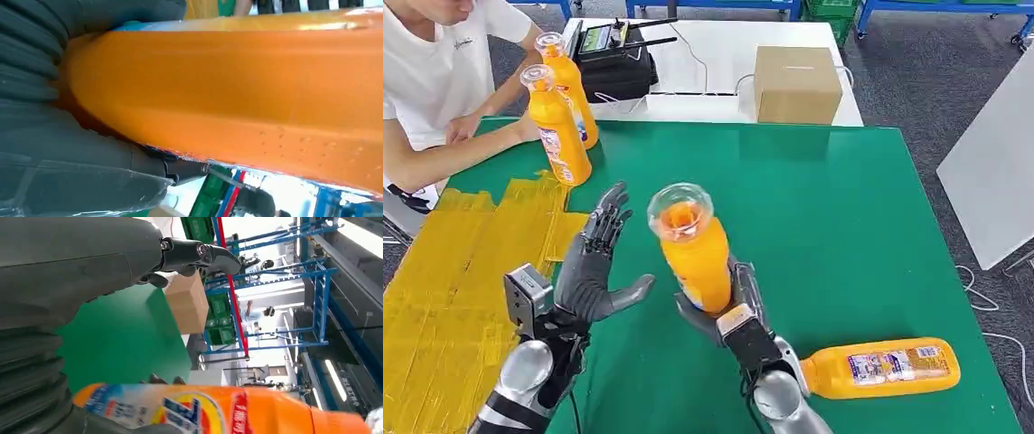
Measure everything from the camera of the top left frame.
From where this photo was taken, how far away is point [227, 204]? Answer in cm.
160.1
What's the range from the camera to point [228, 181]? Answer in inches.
63.9
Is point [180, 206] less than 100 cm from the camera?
Yes
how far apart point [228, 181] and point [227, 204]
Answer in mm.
186
